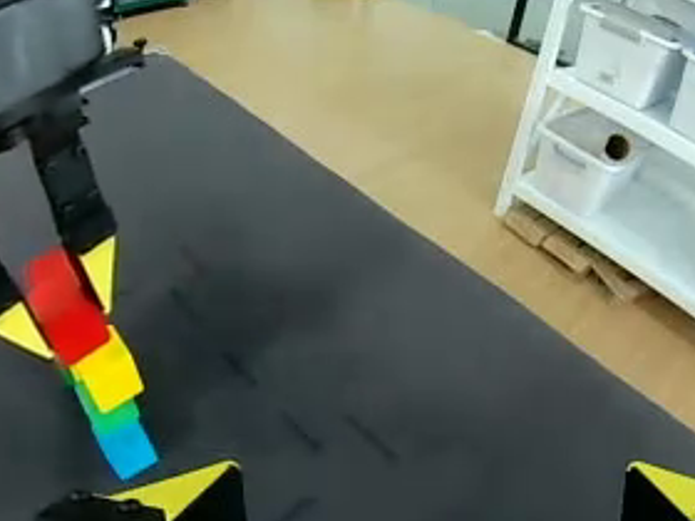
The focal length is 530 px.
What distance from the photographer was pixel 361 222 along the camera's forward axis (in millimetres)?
502

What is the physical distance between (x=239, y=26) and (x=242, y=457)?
3.046m

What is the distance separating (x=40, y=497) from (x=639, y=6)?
6.264 ft

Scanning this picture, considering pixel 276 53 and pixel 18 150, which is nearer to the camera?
pixel 18 150

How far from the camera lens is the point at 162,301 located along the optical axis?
414 mm

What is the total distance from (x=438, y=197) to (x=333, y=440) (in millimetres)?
1515

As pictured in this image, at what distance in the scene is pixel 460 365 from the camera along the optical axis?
0.379 metres

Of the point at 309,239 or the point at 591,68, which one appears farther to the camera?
the point at 591,68

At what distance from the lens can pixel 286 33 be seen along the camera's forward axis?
9.274ft

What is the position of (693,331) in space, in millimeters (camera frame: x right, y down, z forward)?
(1055, 213, 1352)

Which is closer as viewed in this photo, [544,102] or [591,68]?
[591,68]

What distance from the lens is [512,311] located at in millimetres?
421

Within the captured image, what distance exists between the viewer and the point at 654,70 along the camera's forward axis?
112.8 centimetres

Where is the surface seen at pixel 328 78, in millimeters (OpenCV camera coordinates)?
(-112, -864, 2402)

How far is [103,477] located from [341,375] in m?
0.184

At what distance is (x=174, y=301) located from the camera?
16.31 inches

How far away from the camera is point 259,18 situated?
3.003 m

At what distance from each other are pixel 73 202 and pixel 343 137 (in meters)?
1.876

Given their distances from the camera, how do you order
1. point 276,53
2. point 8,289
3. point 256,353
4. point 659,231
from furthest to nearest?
point 276,53 → point 659,231 → point 256,353 → point 8,289

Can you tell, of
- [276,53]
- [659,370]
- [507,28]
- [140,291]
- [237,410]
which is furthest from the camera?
[507,28]

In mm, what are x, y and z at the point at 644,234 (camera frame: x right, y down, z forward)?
(910, -91, 1442)

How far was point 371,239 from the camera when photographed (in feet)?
1.586

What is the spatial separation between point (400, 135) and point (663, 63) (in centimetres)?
111.5
